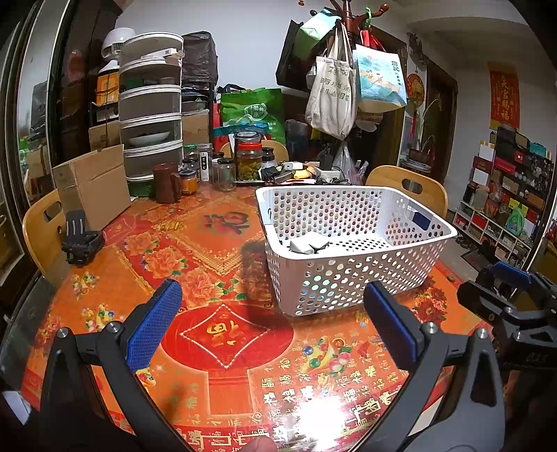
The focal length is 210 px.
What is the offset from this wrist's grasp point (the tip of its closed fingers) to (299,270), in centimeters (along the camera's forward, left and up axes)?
(9.0, -2.7, -2.0)

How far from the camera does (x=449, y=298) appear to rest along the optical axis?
28.8 centimetres

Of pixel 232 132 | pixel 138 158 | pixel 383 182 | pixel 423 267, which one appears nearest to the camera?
pixel 423 267

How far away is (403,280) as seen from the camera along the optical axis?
27.7 cm

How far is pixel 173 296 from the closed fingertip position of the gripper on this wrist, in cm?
6.2

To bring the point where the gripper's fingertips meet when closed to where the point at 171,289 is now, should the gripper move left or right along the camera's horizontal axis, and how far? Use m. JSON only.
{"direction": "left", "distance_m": 0.053}

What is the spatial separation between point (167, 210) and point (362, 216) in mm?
529

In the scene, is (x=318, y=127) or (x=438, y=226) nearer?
(x=438, y=226)

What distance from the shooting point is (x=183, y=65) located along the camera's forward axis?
2.866 feet

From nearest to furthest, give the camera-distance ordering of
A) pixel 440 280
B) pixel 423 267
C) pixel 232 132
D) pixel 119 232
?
pixel 423 267 < pixel 440 280 < pixel 119 232 < pixel 232 132

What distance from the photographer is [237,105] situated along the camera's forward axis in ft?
3.792

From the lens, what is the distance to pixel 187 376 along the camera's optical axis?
18.9cm

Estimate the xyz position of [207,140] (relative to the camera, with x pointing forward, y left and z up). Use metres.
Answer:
(1.079, 0.361, 0.426)

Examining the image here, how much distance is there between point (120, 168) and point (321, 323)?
0.658 m

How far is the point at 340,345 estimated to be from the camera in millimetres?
240

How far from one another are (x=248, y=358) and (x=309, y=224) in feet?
0.931

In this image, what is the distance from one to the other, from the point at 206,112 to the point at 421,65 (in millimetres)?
2502

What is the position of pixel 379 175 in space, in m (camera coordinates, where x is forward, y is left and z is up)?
(0.866, -0.474, 0.192)

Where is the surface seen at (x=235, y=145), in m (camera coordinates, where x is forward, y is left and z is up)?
(0.780, 0.145, 0.280)

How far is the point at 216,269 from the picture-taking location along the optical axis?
1.222ft

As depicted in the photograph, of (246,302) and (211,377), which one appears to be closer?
(211,377)

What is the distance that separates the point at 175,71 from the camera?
576 millimetres

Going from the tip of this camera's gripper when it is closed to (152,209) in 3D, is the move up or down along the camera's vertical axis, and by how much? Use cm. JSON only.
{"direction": "up", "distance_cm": 6.3}

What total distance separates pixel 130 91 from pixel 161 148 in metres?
0.243

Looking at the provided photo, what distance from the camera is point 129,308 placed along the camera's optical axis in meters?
0.263

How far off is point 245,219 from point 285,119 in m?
1.043

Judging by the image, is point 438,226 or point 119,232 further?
point 119,232
